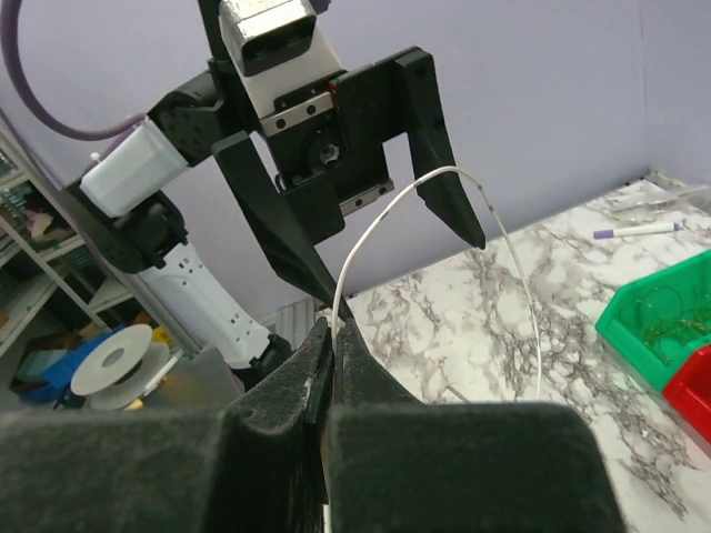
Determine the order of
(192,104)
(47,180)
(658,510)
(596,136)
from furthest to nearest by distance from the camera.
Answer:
(596,136)
(47,180)
(658,510)
(192,104)

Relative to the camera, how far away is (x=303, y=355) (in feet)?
0.346

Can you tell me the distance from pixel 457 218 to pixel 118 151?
1.120ft

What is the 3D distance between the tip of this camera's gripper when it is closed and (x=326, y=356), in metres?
0.041

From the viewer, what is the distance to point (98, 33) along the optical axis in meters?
0.648

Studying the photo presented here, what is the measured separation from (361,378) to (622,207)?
862mm

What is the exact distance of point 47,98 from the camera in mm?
687

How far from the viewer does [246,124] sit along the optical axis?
341 mm

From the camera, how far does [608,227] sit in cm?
77.3

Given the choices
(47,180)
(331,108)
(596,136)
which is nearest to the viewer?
(331,108)

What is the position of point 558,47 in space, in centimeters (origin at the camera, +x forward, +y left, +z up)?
(74.7, -34.6, 38.6)

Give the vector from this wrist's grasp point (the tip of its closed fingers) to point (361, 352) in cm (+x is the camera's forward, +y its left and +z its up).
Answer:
(-4.2, -0.6, -0.1)

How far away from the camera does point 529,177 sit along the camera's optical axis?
869 millimetres

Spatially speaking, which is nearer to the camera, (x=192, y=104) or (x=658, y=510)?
(x=192, y=104)

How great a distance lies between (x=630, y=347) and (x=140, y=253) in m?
0.604

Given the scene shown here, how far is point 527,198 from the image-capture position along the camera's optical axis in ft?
2.930

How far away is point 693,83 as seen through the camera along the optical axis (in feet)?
2.255

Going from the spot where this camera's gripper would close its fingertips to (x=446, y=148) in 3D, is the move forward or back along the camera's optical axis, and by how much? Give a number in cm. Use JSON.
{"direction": "forward", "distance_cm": 11.8}

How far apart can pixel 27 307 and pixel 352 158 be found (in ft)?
8.943

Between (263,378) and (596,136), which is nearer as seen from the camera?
(263,378)

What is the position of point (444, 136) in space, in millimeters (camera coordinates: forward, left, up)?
(267, -53, 82)

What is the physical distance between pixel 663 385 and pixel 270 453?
1.874 ft

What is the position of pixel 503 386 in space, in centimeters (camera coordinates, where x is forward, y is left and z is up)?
(60.5, -20.2, -16.4)

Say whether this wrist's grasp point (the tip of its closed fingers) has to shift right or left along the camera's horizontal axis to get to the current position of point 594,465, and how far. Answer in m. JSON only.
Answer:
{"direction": "right", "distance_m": 0.023}

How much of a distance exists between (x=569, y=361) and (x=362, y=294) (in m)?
0.428

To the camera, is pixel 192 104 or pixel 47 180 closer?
pixel 192 104

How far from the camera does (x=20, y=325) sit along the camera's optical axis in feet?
7.278
